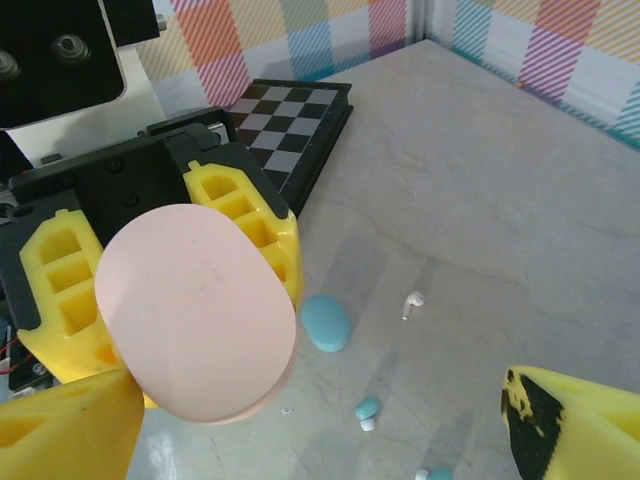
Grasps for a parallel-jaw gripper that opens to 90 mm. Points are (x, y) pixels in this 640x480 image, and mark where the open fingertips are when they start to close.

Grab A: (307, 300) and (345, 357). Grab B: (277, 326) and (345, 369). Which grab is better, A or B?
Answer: A

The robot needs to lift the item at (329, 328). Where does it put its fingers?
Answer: [[298, 338], [354, 315]]

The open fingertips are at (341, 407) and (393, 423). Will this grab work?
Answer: Yes

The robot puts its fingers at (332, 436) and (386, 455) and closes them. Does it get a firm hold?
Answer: No

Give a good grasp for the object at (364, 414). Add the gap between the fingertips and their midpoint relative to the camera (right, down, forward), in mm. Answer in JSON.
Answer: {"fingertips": [[346, 408], [388, 420]], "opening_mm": 38, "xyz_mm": [46, 154, 348]}

